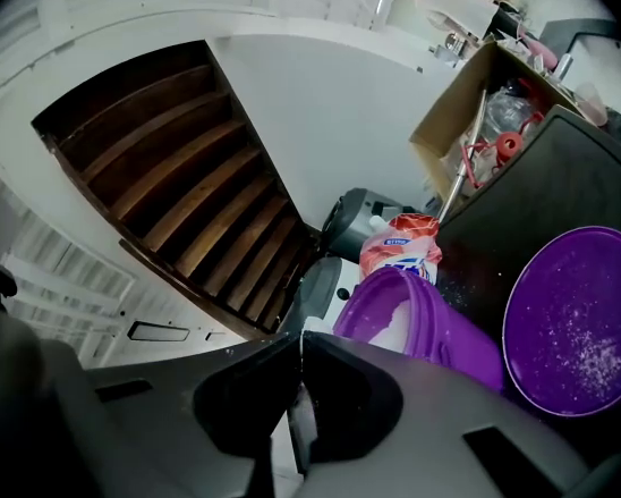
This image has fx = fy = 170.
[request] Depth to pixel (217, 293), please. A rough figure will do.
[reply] About 47in from the camera.
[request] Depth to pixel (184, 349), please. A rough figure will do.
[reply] About 109in from the camera.
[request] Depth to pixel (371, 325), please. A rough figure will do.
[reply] About 9in from the camera.
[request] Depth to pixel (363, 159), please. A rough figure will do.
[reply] About 46in from the camera.
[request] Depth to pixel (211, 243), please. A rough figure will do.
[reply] About 45in from the camera.
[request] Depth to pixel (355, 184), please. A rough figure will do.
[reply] About 54in from the camera.
